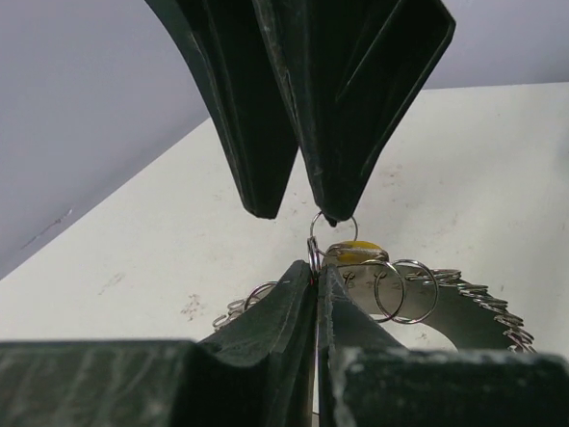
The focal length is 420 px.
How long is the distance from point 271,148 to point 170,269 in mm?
395

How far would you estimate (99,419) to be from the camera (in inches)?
1.25

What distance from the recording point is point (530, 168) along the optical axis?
1.481ft

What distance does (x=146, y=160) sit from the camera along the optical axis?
86.3cm

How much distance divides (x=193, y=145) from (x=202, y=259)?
36.6 centimetres

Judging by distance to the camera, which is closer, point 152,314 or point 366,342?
point 366,342

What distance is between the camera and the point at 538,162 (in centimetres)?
45.5

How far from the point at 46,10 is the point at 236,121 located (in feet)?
2.25

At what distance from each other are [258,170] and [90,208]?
0.66 meters

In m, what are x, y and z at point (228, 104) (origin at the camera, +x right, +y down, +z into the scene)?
(-0.019, -0.038, 0.150)

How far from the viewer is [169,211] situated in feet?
2.11

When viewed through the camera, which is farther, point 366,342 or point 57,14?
point 57,14

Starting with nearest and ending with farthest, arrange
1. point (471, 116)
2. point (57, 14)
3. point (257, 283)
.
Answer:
1. point (257, 283)
2. point (471, 116)
3. point (57, 14)

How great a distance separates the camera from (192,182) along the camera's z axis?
2.293ft

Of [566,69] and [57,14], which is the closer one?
[566,69]

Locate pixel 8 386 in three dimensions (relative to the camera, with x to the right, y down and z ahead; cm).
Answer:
(-2.1, 1.3, 3.4)

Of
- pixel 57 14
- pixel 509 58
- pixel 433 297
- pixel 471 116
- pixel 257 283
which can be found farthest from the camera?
pixel 57 14

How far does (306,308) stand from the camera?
0.11 meters

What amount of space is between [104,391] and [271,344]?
1.86 inches

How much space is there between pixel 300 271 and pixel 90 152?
2.408ft

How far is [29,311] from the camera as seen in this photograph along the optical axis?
1.801ft

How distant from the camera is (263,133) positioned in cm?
15.9

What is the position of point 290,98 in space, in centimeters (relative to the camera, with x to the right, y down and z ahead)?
(0.2, -3.6, 13.2)
